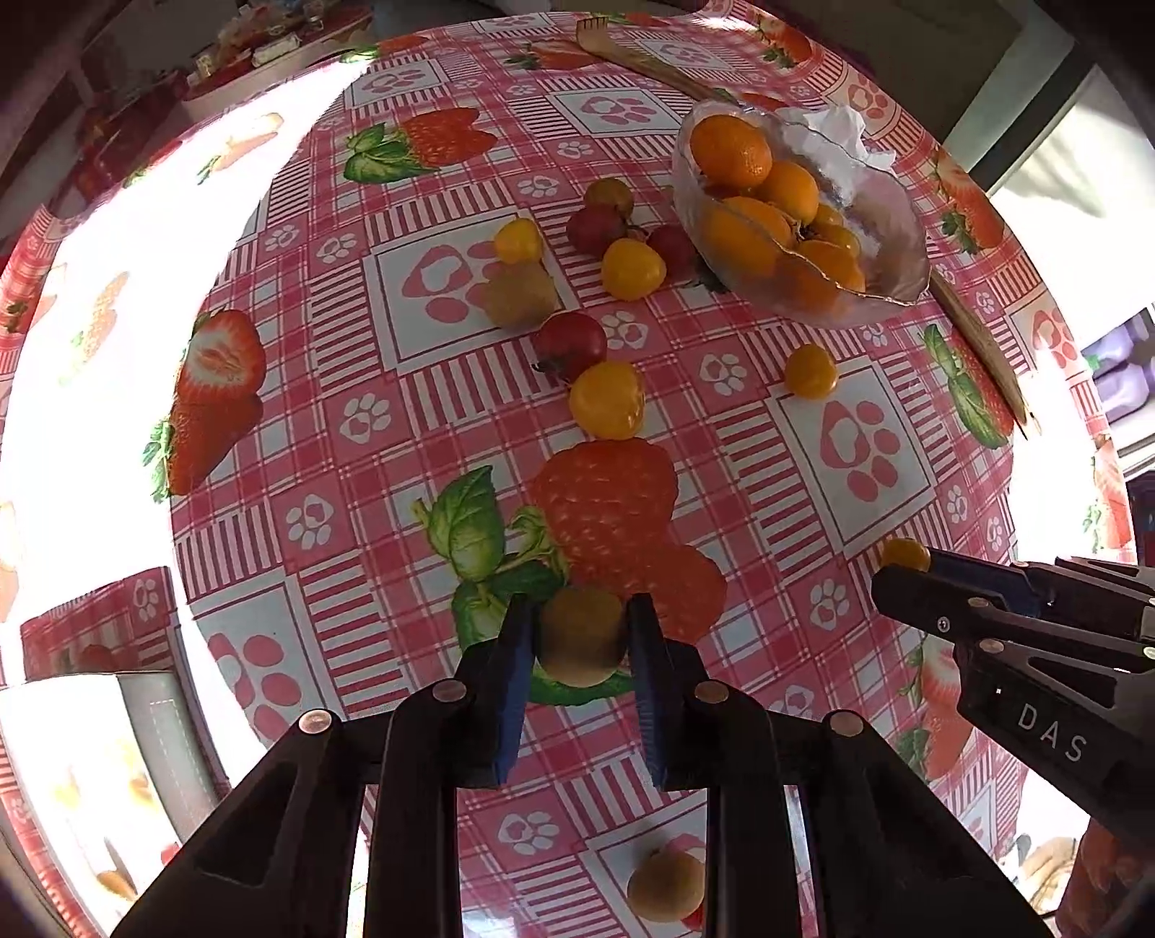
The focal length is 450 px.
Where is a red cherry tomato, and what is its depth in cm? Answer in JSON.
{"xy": [571, 340], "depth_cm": 13.3}
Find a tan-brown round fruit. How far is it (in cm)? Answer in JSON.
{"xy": [583, 633], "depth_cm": 10.8}
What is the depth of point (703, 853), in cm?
11.4
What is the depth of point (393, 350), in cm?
14.6
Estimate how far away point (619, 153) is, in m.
0.187
